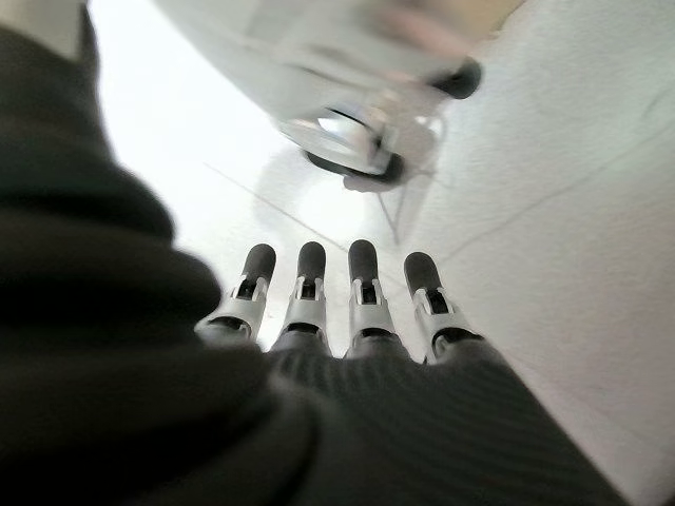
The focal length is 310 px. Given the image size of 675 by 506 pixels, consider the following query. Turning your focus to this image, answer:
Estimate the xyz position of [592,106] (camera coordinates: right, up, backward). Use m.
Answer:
(0.270, 0.142, -0.293)

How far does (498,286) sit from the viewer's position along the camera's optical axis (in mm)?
363

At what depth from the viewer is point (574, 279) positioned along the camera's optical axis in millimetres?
334

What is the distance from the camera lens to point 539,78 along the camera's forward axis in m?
0.300

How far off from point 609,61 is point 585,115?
4.8cm

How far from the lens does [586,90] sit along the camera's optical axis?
29.0cm

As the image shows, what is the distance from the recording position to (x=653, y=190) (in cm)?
29.1

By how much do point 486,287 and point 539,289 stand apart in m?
0.052

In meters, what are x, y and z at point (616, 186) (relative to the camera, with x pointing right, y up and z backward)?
(0.302, 0.068, -0.302)

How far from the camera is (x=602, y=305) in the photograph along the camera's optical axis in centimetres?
32.8

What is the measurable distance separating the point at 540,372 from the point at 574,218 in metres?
0.183

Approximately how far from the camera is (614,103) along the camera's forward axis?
0.286 meters

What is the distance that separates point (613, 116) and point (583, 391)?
0.975 feet

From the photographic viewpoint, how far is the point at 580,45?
0.282 metres

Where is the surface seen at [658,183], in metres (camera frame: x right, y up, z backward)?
(0.334, 0.068, -0.289)

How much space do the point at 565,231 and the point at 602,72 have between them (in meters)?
0.152

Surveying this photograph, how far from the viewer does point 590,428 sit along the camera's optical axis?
35.8 centimetres
